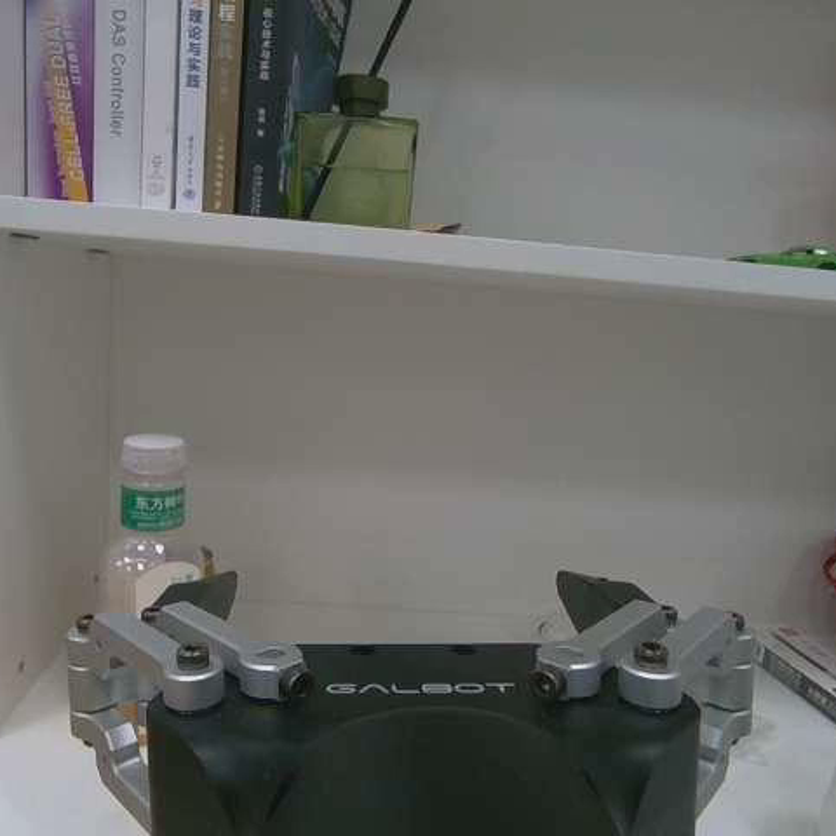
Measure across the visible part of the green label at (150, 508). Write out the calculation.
Real size ≈ 4.1 cm
Opposite edges: (121, 508), (185, 508)
Size in the image = 185 - 121 = 64 px
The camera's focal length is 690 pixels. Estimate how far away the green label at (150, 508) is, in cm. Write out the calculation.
Distance = focal length × real size / size in the image = 690 × 4.1 / 64 = 44.2 cm
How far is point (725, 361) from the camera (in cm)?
66.2
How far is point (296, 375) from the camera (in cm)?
64.9
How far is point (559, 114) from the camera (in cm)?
61.7
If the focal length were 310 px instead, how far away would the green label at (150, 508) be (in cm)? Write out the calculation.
Distance = focal length × real size / size in the image = 310 × 4.1 / 64 = 19.9 cm
